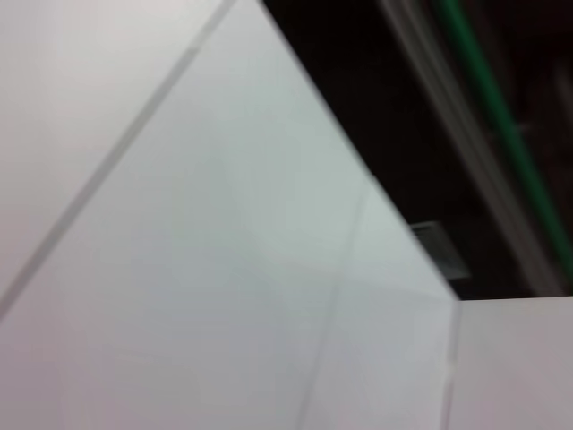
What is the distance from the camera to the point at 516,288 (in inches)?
133.83

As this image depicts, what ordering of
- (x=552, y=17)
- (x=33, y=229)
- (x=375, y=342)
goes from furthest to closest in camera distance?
(x=552, y=17) → (x=375, y=342) → (x=33, y=229)

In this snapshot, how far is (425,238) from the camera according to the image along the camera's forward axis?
10.319 ft

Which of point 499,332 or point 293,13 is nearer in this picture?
point 499,332

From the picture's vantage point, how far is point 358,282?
879 millimetres

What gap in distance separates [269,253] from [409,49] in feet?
5.479

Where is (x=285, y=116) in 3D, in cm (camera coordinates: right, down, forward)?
(0.7, -14.6, 78.0)

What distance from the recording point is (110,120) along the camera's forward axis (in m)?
0.521

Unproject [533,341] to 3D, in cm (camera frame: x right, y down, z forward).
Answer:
(48.8, 24.0, 106.5)

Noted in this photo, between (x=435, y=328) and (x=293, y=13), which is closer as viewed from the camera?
(x=435, y=328)

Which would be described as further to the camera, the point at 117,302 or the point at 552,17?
the point at 552,17

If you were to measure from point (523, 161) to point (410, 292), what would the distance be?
1.892 m

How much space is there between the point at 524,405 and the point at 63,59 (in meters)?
0.925

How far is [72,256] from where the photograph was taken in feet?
1.536

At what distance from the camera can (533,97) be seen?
2.373 meters

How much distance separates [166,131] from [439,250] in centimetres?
285.0

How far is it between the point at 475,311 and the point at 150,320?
0.856 meters

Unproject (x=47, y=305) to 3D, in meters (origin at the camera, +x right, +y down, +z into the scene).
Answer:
(-0.188, 0.070, 0.443)

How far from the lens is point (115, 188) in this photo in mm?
515

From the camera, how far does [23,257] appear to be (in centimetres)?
43.4

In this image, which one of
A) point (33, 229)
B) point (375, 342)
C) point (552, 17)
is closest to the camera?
point (33, 229)

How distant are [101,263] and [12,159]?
4.49 inches

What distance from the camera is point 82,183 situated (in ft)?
1.596
